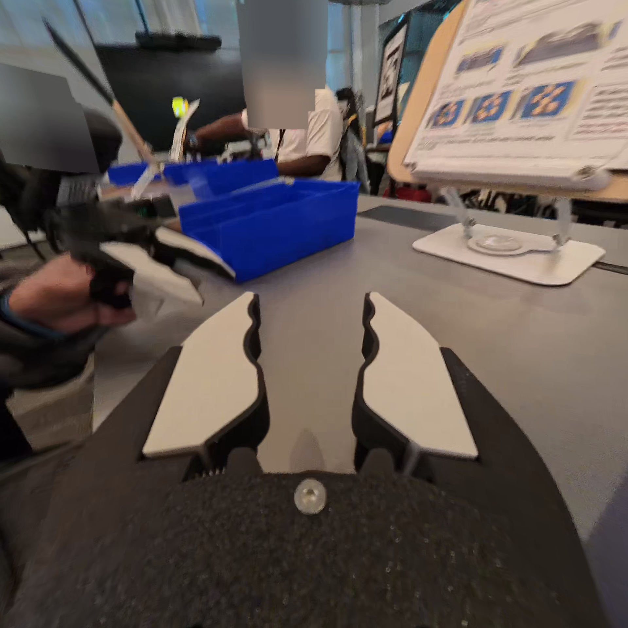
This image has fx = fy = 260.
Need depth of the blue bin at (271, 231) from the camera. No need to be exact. That's 415 mm.
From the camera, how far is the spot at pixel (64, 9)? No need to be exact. Its depth is about 3193 mm.
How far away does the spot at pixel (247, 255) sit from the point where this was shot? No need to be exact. I'd say 409 mm.
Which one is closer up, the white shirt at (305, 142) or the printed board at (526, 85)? It's the printed board.
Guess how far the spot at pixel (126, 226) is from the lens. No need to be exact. Around 253 mm.
